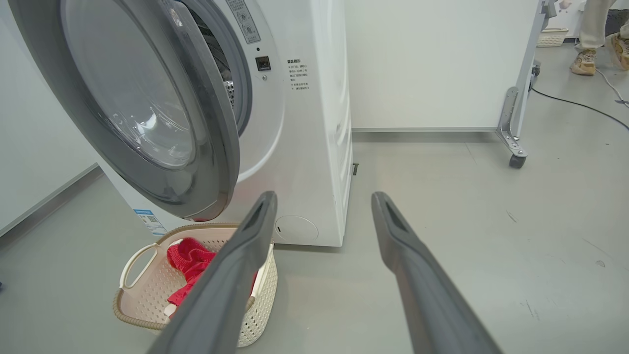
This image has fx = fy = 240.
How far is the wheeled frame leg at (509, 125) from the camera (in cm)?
83.0
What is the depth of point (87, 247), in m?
0.757
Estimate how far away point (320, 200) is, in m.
0.511
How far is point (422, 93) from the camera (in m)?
0.886
